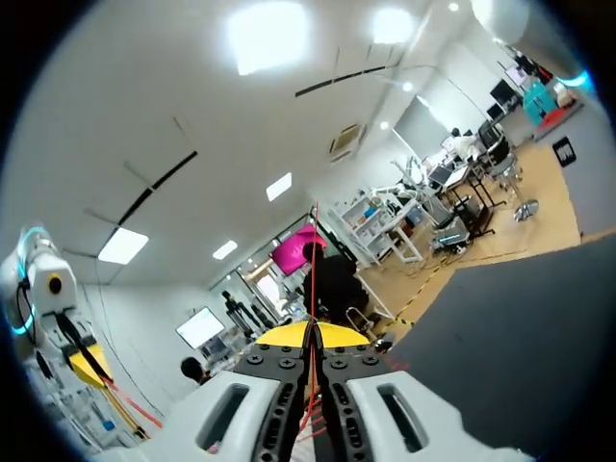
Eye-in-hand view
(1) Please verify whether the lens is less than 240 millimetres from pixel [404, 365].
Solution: nope
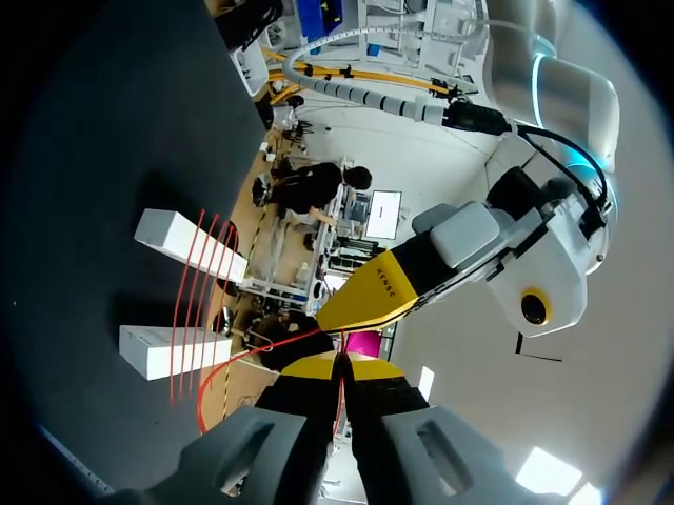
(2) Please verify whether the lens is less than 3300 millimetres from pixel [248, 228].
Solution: yep
